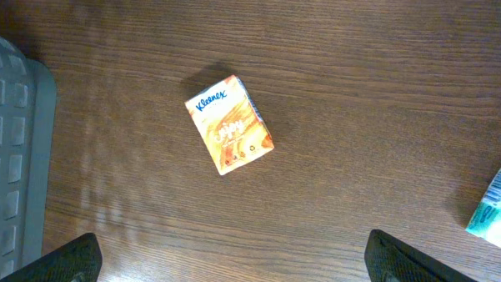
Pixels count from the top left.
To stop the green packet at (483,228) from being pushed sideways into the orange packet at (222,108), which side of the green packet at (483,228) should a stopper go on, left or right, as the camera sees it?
left
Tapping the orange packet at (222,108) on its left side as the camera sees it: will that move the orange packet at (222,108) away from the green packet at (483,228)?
no
